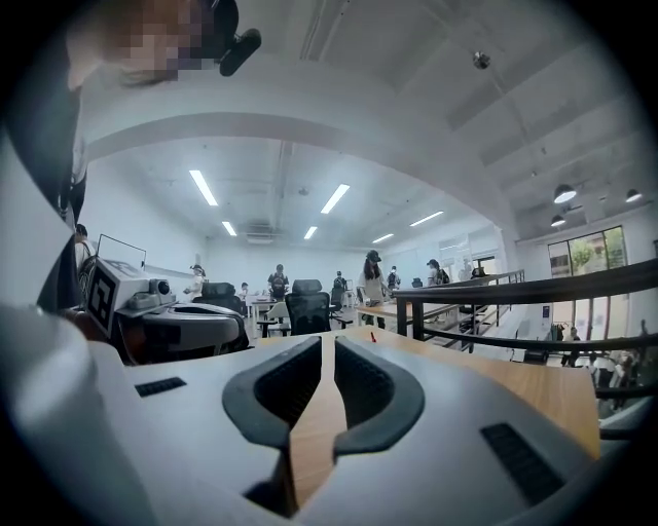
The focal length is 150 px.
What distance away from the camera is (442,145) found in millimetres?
1691

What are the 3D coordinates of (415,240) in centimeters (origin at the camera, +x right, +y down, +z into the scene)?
(336.9, -75.3, 556.0)

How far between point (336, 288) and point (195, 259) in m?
5.281

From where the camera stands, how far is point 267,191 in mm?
3662

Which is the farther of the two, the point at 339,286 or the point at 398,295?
the point at 339,286

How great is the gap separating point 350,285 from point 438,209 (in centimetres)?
439.7

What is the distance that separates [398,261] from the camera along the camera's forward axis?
5.967 meters

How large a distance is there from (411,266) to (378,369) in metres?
6.325

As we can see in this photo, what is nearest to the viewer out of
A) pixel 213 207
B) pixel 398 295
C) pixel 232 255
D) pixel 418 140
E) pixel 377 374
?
pixel 377 374

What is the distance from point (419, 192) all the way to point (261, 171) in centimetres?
439.9

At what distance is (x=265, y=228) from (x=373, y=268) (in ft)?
15.709

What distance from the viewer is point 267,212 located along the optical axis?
184.34 inches

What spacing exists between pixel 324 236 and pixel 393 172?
3.627 m

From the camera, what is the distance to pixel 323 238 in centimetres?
627.2

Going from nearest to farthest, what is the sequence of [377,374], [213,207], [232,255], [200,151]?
[377,374], [200,151], [213,207], [232,255]

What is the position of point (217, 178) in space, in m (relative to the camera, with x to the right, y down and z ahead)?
(-2.521, -1.855, 2.824)

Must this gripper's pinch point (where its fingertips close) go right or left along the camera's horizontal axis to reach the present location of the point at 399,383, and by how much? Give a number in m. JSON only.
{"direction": "right", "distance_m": 0.042}

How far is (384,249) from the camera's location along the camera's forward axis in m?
6.283

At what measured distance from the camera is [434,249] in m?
4.957

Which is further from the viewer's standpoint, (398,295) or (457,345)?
(457,345)

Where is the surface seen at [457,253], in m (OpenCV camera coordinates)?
(4.263, -0.234, 4.328)

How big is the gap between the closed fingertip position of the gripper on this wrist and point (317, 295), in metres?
1.785

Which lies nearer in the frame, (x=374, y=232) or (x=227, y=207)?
(x=227, y=207)

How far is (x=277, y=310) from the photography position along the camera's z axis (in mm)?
2666

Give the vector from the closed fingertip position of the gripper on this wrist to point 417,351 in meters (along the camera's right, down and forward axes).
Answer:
(0.421, 0.376, 0.500)

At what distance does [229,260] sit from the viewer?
18.112ft

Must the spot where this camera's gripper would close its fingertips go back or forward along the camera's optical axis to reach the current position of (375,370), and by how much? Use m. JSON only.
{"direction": "back", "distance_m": 0.036}
